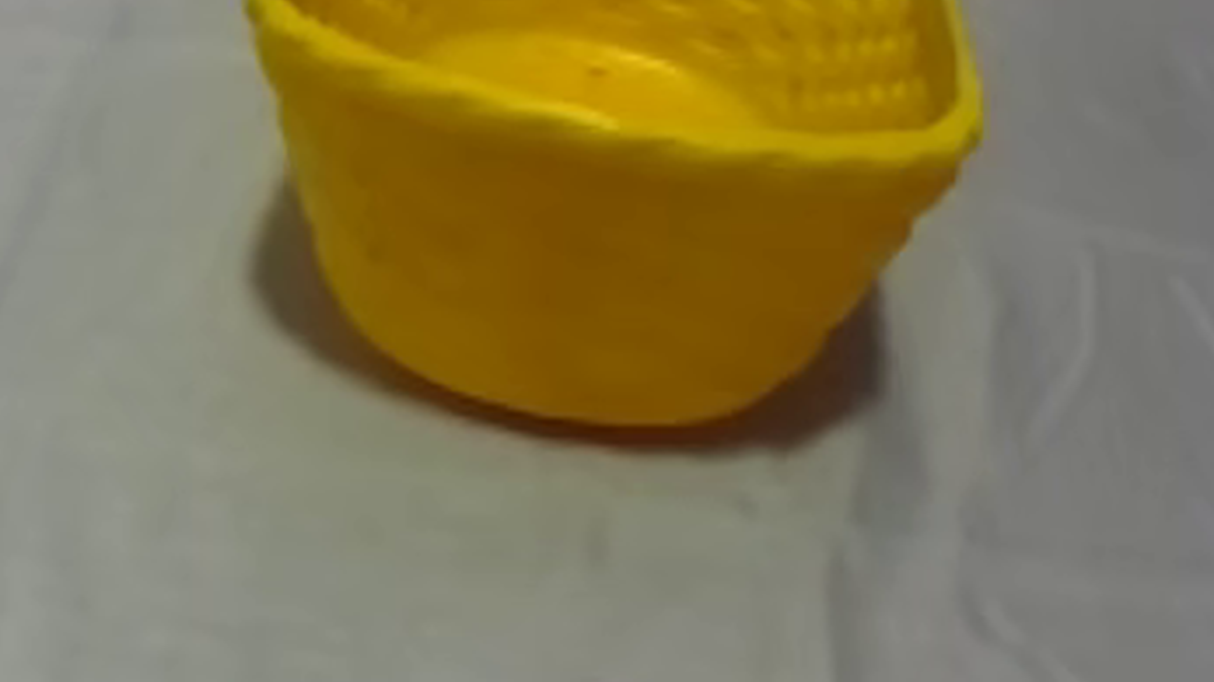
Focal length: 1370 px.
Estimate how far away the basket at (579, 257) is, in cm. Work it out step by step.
Real size ≈ 16.2 cm
Edges: (285, 131), (981, 131)
Apparent size = 981 − 285 = 696 px
Distance from the camera = focal length × real size / apparent size = 1370 × 16.2 / 696 = 31.9 cm
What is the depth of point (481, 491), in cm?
33.9
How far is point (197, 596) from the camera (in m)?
0.301
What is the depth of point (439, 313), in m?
0.328
